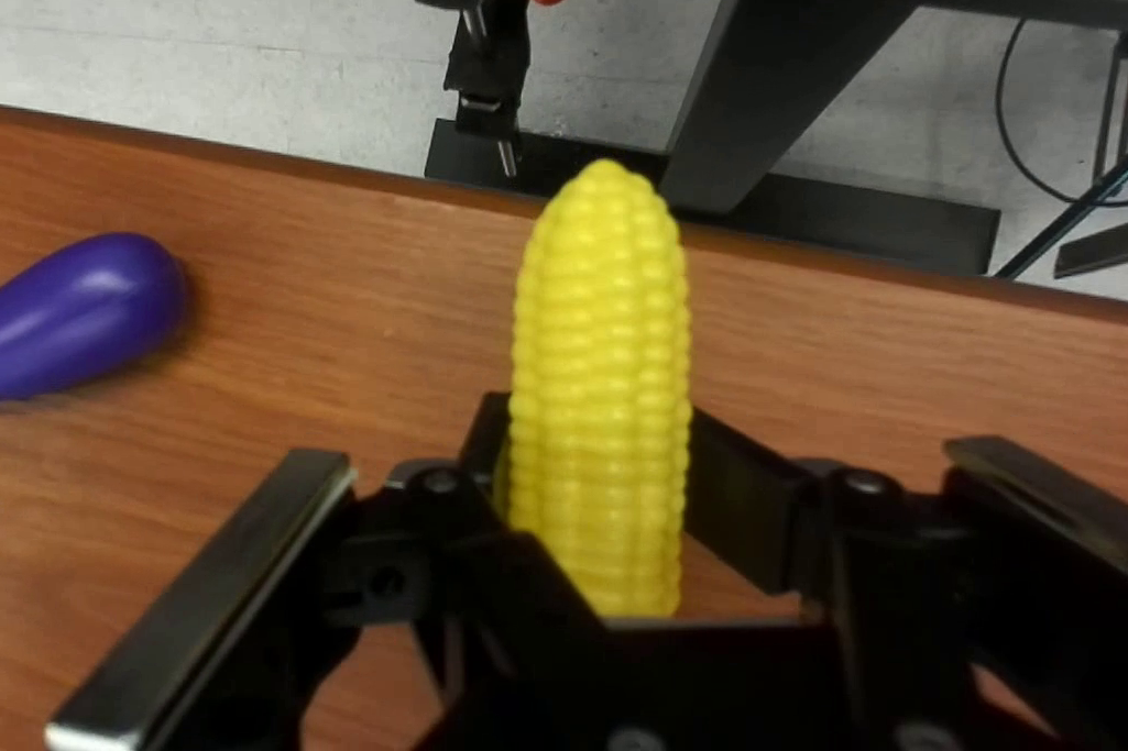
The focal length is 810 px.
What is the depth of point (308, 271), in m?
0.23
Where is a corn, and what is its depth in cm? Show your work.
Location: (600, 389)
Endpoints: (510, 382), (689, 393)
Apparent span = sqrt((689 - 510)^2 + (393 - 382)^2) = 179 px
Physical span: about 3.3 cm
Distance = focal length * physical span / apparent span = 810 * 3.3 / 179 = 14.9 cm
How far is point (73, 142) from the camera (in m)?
0.24
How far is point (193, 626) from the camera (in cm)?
8.8
